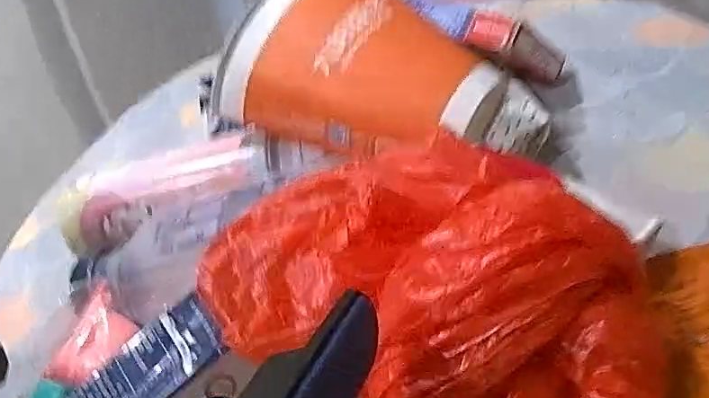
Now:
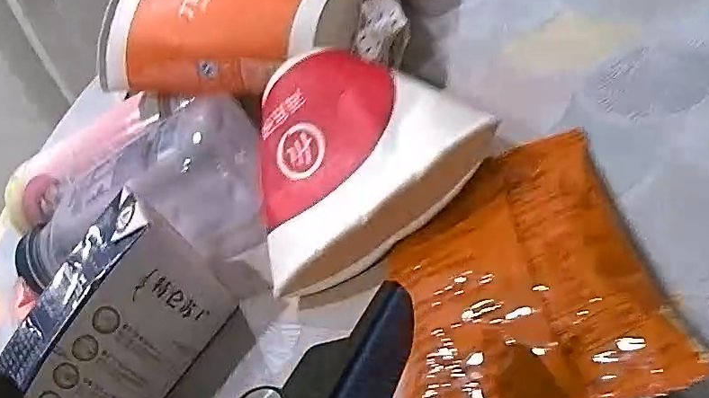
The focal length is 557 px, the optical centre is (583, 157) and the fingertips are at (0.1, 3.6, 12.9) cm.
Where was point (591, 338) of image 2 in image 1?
out of view
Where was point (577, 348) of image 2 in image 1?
out of view
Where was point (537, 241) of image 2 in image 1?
[698, 349]
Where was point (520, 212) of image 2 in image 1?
[680, 319]
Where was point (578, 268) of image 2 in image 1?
out of view
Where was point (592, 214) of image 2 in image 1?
out of view
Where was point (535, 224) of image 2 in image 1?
[695, 332]
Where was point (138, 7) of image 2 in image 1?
[265, 46]
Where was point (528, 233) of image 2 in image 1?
[688, 340]
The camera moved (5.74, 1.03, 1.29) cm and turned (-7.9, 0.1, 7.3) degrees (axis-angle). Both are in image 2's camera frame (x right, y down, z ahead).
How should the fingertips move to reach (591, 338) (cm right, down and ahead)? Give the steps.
In image 1: out of view, so can't triangulate
Depth ≈ 14.2 cm
Right of the camera ≈ 0.2 cm
Down from the camera ≈ 4.8 cm
From the fingertips = (right, down, depth) - fingertips = (0.2, 4.8, 14.2) - (0.1, 3.6, 12.9) = (0.1, 1.2, 1.3) cm
If I closed now, would that point be between the fingertips? maybe
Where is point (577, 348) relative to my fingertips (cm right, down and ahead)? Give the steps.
In image 1: out of view, so can't triangulate
Depth ≈ 14.1 cm
Right of the camera ≈ -0.2 cm
Down from the camera ≈ 5.0 cm
From the fingertips = (right, down, depth) - fingertips = (-0.2, 5.0, 14.1) - (0.1, 3.6, 12.9) = (-0.3, 1.4, 1.2) cm
If I closed now, would that point be between the fingertips? maybe
